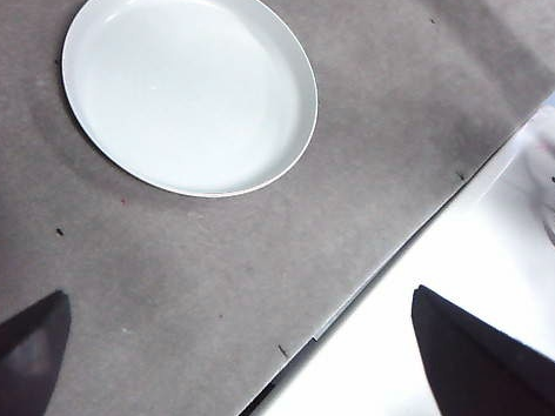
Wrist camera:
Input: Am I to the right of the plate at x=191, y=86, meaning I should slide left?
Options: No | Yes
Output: Yes
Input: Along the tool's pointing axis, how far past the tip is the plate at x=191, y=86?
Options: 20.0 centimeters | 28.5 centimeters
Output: 28.5 centimeters
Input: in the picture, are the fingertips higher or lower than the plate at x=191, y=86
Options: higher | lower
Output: lower
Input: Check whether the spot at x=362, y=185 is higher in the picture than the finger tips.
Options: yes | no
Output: yes
